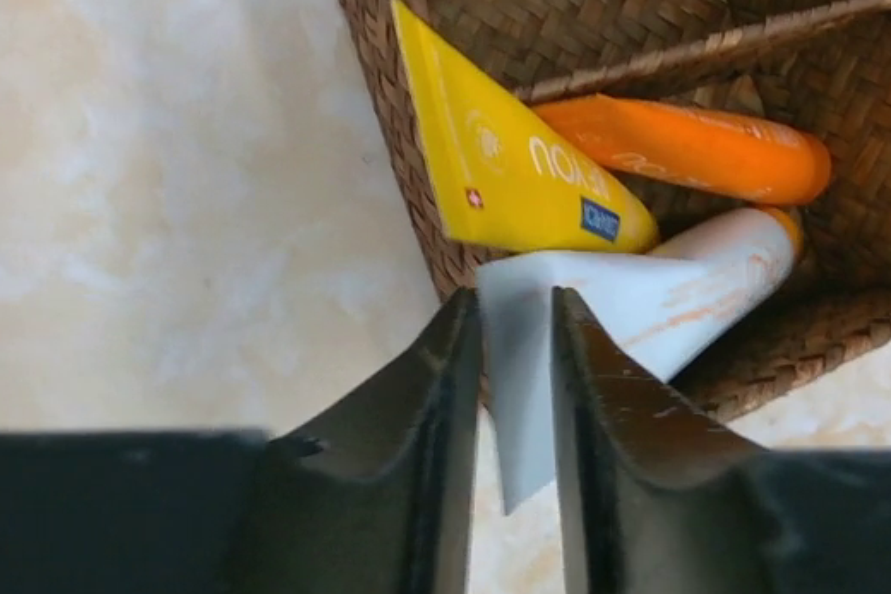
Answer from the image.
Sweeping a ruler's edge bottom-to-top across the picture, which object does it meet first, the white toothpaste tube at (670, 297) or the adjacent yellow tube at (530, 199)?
the white toothpaste tube
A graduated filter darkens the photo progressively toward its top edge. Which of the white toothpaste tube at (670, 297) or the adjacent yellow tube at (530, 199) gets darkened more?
the adjacent yellow tube
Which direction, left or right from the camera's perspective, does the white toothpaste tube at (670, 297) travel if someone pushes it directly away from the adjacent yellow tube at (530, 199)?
right
